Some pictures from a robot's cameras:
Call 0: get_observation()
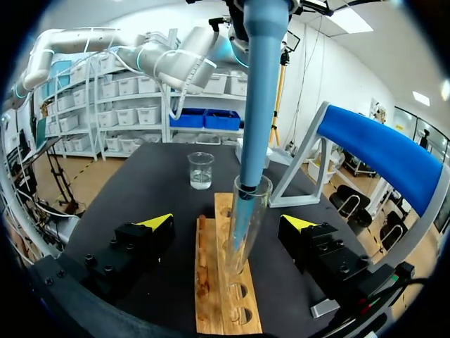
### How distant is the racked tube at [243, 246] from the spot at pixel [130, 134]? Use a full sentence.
Measured in 3D, the distance from the spot at pixel [130, 134] to the racked tube at [243, 246] is 2330 mm.

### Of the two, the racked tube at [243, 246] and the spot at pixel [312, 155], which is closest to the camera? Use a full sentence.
Looking at the racked tube at [243, 246] and the spot at pixel [312, 155], the camera sits closer to the racked tube at [243, 246].

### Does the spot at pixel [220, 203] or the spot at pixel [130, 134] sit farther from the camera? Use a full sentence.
Looking at the spot at pixel [220, 203] and the spot at pixel [130, 134], the one further back is the spot at pixel [130, 134].

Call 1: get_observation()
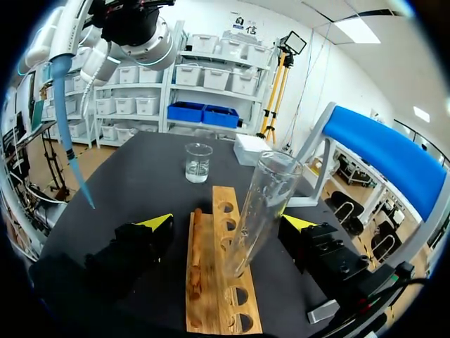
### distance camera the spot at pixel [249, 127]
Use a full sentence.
Looking through the camera, the spot at pixel [249, 127] is about 1890 mm away.

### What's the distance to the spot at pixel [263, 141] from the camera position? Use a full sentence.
The range from the camera to the spot at pixel [263, 141] is 547 mm.

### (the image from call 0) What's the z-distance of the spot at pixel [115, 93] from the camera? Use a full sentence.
The distance from the camera to the spot at pixel [115, 93] is 1413 mm.

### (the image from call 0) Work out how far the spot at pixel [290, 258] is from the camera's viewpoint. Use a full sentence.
The camera's distance to the spot at pixel [290, 258] comes out to 221 mm.

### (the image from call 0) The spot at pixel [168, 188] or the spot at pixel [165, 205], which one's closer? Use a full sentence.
The spot at pixel [165, 205] and the spot at pixel [168, 188] differ in depth, and the closer of them is the spot at pixel [165, 205].

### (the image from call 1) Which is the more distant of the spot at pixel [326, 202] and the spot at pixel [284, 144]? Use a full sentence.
Out of the spot at pixel [326, 202] and the spot at pixel [284, 144], the one further from the camera is the spot at pixel [284, 144].

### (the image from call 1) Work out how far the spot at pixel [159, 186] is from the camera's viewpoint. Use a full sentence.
The camera's distance to the spot at pixel [159, 186] comes out to 321 mm.

